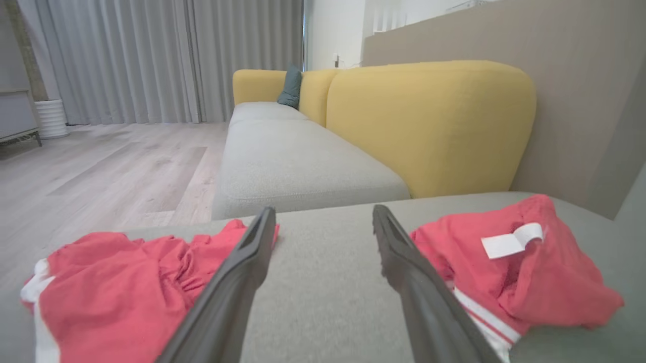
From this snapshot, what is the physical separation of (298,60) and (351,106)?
267.8cm

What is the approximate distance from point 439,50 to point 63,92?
13.516ft

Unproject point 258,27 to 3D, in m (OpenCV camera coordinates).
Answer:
(-0.847, -2.158, 3.154)

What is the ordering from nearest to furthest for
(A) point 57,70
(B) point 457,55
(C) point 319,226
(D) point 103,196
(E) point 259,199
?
(C) point 319,226, (E) point 259,199, (B) point 457,55, (D) point 103,196, (A) point 57,70

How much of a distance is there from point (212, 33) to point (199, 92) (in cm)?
74.4

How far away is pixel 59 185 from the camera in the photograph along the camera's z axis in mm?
1375

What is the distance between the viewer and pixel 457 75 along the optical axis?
0.63 metres

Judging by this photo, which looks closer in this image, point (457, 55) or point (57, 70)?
point (457, 55)

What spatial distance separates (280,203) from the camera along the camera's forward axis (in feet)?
2.01

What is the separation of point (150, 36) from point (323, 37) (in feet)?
6.97

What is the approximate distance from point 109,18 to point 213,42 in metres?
1.16

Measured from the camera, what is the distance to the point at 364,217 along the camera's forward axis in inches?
17.61

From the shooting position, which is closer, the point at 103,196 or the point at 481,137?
the point at 481,137

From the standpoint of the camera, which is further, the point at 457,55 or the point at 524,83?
the point at 457,55

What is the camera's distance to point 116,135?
8.343ft

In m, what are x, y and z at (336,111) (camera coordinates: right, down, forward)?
(0.079, -0.472, 1.422)

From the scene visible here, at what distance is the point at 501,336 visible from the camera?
0.22m

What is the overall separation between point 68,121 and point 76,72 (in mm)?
633

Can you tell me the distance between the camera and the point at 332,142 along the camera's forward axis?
103.9 cm

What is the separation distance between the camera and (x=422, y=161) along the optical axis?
2.413ft

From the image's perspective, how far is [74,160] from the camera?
178.1 cm

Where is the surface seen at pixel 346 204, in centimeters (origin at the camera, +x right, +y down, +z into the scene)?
(6.3, 3.2, 66.5)

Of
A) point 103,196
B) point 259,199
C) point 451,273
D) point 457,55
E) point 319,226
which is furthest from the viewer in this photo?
point 103,196
